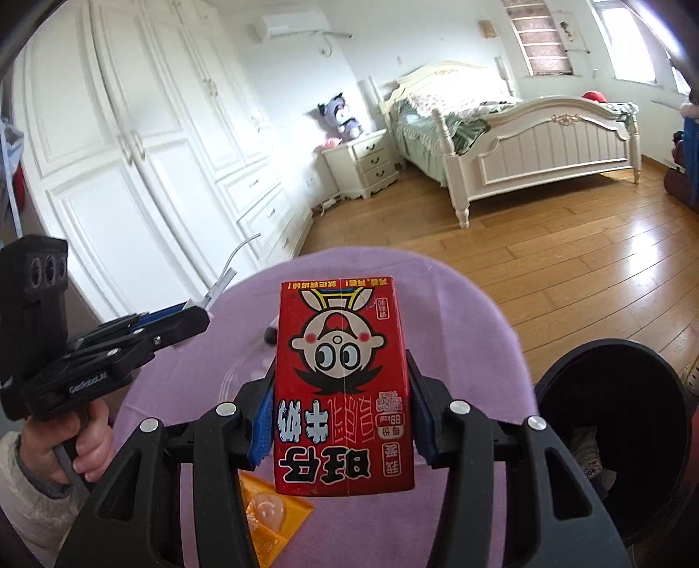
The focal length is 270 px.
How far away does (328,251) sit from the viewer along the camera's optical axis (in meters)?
0.443

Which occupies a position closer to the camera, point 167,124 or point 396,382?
point 396,382

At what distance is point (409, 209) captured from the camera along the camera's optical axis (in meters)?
1.934

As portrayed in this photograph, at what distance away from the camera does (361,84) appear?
2535mm

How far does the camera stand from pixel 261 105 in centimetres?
189.4

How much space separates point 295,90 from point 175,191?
2155 mm

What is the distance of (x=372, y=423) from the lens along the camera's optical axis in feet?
0.279

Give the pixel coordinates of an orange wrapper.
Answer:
(267, 520)

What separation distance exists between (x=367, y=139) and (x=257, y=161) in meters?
1.254

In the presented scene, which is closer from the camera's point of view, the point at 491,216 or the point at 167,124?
the point at 167,124

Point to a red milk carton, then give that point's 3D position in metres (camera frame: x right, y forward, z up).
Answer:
(343,385), at (0.000, 0.092, -0.033)

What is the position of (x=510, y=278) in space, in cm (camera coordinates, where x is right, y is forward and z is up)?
(69.8, 96.9, 5.8)

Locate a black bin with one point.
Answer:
(612,433)

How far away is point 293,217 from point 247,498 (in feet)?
6.777

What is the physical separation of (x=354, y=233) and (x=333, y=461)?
1.953 meters

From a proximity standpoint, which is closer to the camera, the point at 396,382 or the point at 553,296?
the point at 396,382

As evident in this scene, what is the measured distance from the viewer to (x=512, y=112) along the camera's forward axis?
1.014 meters

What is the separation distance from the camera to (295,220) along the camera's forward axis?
6.863 ft

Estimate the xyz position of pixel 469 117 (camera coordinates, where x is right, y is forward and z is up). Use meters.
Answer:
(0.687, 1.118, 0.947)

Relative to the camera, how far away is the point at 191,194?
0.947 metres
